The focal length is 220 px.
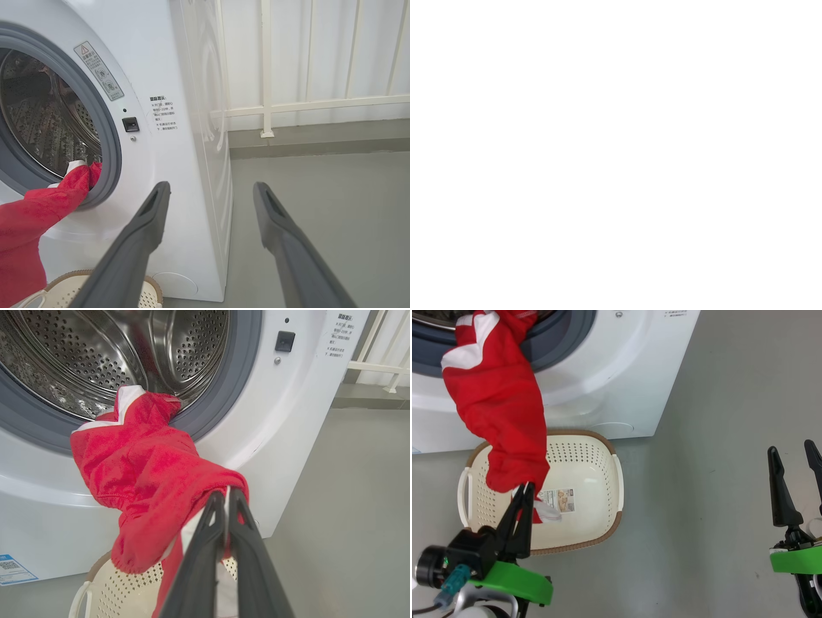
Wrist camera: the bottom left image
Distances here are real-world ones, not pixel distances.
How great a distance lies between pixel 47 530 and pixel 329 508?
70.4cm

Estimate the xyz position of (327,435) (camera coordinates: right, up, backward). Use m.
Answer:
(0.592, 0.140, -0.988)

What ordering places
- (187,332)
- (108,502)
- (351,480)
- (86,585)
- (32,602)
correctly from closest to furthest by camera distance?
(108,502) < (86,585) < (32,602) < (187,332) < (351,480)

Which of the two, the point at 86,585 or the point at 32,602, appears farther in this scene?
the point at 32,602

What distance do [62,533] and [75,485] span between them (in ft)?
0.317

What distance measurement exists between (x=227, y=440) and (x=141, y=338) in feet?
1.235

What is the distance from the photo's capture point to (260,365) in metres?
0.267

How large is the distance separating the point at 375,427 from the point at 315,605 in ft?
3.571

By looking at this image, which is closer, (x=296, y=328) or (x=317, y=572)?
(x=296, y=328)

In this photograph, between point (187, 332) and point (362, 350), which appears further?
point (362, 350)

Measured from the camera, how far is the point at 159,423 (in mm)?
308

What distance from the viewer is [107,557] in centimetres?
36.8

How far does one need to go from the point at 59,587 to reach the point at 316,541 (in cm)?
61.4

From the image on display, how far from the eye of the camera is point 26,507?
0.319 m

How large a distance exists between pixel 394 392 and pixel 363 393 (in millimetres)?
287

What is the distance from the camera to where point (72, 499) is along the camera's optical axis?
335 mm

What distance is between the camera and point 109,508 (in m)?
0.352

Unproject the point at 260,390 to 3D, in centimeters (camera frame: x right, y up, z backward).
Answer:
(7.4, 9.8, -28.8)

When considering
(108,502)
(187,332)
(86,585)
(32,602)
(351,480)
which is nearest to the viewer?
(108,502)

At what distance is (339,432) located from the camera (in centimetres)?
102.3

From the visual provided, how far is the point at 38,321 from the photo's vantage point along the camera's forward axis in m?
0.497

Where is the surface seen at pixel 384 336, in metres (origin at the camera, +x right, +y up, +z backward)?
(1.143, 0.828, -1.242)

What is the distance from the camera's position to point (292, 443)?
335 mm
